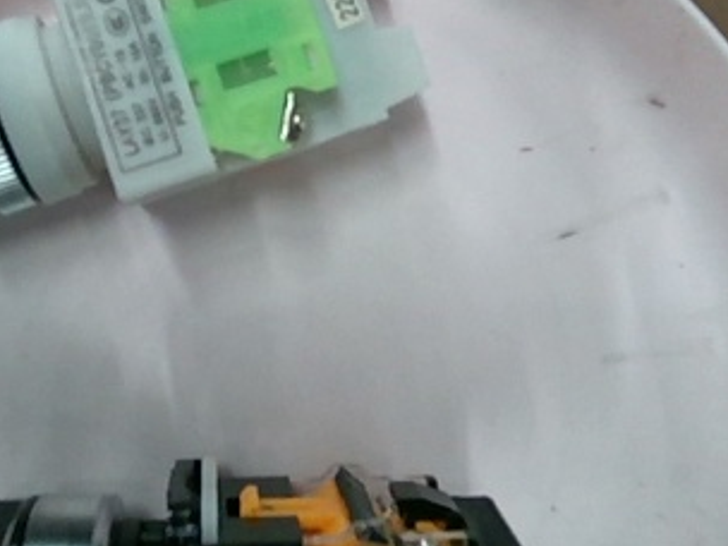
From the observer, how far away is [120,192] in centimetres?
12.4

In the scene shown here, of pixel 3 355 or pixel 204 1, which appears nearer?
pixel 204 1

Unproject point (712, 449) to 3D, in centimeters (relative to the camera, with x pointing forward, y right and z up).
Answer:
(16.9, 6.0, -3.0)

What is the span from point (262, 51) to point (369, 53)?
0.02 m

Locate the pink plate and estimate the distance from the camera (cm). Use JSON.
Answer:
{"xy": [654, 317], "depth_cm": 16.7}

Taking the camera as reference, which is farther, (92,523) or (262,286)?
(262,286)

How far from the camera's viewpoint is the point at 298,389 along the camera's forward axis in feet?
0.52

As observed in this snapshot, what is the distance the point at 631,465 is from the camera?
16.8 cm

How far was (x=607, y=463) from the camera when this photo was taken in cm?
16.8

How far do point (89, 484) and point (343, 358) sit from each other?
4.7cm

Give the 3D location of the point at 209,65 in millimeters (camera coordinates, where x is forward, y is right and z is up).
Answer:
(126, -22, 29)

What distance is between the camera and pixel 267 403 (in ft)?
0.52

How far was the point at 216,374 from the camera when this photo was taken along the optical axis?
156 millimetres

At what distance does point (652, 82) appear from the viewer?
157 mm

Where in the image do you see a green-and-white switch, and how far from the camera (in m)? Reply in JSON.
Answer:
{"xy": [132, 65], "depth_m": 0.124}

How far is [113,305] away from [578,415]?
3.22 inches

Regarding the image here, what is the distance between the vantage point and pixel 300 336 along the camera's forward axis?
15.8cm

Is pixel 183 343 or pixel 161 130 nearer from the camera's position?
pixel 161 130

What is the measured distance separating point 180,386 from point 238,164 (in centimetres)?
4.3
